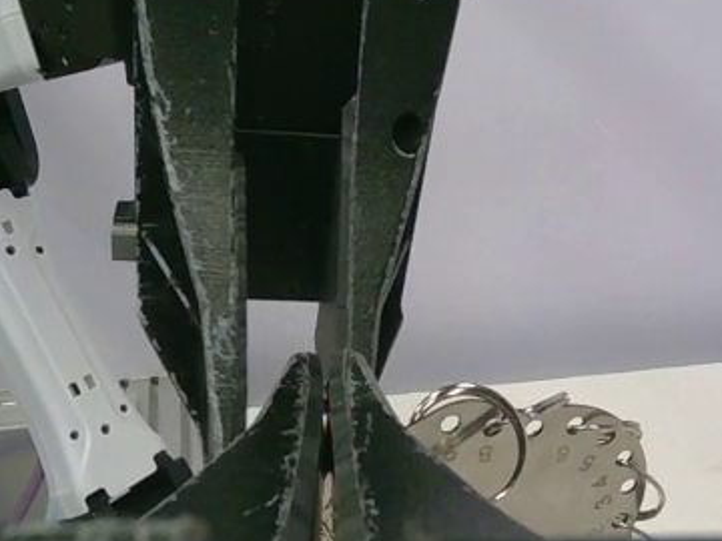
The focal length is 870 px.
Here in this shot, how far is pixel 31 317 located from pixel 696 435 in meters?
0.592

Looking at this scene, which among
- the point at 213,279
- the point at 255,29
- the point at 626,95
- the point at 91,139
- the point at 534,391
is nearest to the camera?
the point at 213,279

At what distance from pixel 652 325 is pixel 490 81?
338mm

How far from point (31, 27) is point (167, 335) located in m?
0.191

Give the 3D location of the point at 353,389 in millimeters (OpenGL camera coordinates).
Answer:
(-1, -17, -122)

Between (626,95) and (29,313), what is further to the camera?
(626,95)

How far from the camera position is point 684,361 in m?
0.958

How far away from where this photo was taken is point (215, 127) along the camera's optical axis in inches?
7.21

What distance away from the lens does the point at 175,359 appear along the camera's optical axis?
209 millimetres

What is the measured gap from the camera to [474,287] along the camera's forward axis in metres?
0.868

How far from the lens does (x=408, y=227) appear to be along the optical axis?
19.6 cm

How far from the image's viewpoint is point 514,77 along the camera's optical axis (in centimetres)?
76.9

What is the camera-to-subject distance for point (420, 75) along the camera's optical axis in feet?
0.625

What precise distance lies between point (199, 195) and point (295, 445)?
0.303ft

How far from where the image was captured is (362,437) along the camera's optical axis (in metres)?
0.102

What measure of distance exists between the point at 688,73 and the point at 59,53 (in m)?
0.630

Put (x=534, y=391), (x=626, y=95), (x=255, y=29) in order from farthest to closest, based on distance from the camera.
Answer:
1. (x=534, y=391)
2. (x=626, y=95)
3. (x=255, y=29)

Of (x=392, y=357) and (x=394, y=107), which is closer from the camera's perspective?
(x=394, y=107)

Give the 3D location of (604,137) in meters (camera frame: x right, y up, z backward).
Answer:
(0.226, 0.125, -0.812)

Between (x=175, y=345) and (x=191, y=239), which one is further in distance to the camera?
(x=175, y=345)

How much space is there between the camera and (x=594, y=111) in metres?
0.797

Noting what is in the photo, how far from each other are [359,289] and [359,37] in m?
0.062

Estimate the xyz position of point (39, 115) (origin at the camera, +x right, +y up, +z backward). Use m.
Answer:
(-0.272, 0.131, -0.720)
